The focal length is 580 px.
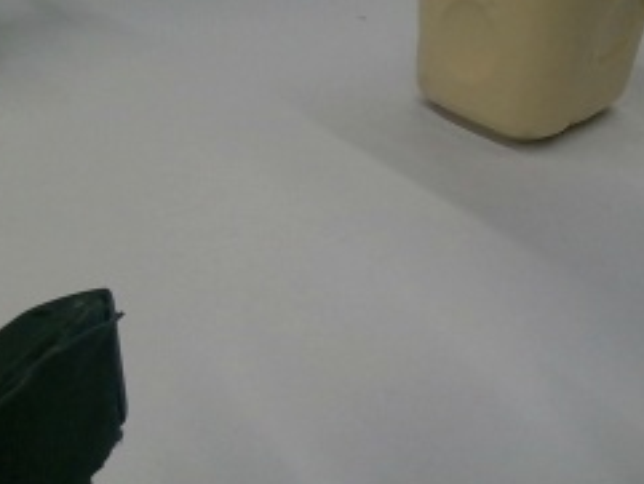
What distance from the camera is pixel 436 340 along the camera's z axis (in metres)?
0.175

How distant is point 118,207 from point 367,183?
0.102 m

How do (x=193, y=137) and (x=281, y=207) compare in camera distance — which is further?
(x=193, y=137)

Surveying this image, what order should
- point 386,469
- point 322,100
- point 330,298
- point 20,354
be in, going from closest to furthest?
point 20,354 → point 386,469 → point 330,298 → point 322,100

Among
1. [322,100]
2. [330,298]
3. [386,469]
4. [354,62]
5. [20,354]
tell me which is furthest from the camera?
[354,62]

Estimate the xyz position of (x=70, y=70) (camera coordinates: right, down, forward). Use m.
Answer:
(-0.148, -0.101, 0.357)

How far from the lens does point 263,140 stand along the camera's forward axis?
27.9cm

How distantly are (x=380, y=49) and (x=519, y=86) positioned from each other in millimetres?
140

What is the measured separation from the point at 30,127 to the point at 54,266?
120 millimetres

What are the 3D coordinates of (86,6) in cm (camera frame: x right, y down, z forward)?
(-17.5, -17.6, 45.3)

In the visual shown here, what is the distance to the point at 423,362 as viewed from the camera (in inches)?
6.64

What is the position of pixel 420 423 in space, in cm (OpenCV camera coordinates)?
(2.7, 4.9, 15.3)

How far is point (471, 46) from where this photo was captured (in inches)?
9.82

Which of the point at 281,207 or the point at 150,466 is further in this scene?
the point at 281,207

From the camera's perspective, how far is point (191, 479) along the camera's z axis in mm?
145

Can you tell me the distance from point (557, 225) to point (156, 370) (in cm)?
15.1

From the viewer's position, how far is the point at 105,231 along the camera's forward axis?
0.229m

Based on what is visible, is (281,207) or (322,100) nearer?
(281,207)

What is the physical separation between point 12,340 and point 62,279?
146mm

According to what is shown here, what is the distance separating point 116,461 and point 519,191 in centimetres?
17.6

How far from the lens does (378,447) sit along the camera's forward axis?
0.485 feet

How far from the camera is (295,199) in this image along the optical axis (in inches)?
9.41

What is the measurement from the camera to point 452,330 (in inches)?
7.01
